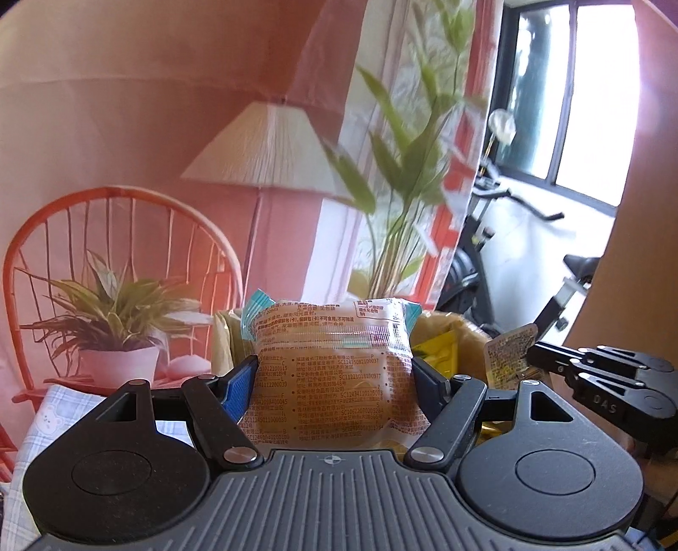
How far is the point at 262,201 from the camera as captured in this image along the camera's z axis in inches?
17.21

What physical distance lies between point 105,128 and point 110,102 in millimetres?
33

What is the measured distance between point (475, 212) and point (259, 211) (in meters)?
1.15

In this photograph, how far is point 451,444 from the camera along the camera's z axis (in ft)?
0.20

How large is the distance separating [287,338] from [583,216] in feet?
4.49

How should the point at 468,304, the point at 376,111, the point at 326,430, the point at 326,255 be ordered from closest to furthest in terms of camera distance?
the point at 326,430 → the point at 376,111 → the point at 326,255 → the point at 468,304

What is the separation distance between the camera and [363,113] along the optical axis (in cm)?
44.8

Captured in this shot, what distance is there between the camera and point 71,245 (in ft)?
1.02

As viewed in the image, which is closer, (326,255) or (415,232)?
(326,255)

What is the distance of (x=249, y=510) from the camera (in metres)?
0.04

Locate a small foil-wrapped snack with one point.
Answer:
[507,354]

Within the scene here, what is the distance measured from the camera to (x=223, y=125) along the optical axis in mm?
356

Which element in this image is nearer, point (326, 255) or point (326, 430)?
point (326, 430)

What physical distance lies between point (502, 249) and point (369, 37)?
1.32 metres

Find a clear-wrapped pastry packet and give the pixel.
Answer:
(335, 373)

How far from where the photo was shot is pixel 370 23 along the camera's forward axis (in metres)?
0.37

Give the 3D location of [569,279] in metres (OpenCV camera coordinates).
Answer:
(0.757, -0.024, 0.801)

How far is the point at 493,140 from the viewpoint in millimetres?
1533

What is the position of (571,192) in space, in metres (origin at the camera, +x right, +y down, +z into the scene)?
(1.107, -0.437, 1.107)
